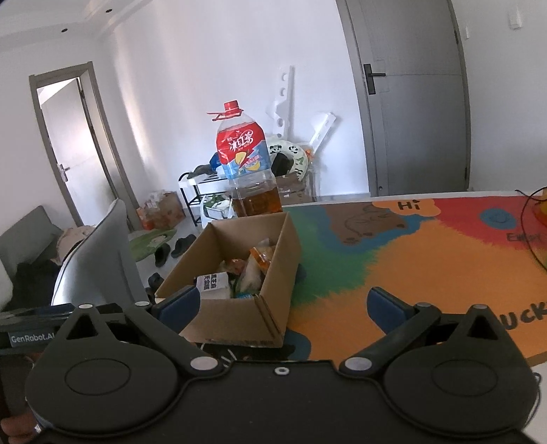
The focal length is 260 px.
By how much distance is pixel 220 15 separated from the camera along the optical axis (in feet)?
5.182

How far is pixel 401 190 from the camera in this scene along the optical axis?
1.925 meters

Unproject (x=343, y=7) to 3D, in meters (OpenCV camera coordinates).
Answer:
(0.474, -1.507, 1.334)

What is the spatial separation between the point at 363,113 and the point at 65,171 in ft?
10.537

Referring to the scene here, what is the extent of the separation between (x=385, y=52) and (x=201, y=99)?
1.511m

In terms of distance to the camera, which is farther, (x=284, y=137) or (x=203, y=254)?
(x=284, y=137)

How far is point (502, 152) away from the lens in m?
1.055

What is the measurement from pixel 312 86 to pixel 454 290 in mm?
1786

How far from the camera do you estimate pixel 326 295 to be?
383 millimetres

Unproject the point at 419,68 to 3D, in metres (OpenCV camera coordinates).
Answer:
(1.013, -1.086, 1.401)

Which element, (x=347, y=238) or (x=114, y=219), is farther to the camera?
(x=114, y=219)

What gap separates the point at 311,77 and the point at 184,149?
133.3cm

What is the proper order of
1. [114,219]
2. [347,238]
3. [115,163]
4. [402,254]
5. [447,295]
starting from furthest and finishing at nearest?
1. [115,163]
2. [114,219]
3. [347,238]
4. [402,254]
5. [447,295]

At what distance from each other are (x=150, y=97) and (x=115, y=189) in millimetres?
1082

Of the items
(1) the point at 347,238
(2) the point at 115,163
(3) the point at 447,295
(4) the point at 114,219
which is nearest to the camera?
(3) the point at 447,295

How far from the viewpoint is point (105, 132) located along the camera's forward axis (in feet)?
7.217

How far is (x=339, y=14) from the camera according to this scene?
4.500ft

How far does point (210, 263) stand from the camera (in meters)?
0.454

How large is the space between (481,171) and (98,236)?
82.31 inches

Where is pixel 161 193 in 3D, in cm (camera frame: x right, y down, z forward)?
(-118.7, -30.8, 259.0)

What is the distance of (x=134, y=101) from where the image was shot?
2198mm

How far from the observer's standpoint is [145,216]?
258.0 centimetres

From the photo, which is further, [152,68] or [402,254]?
[152,68]
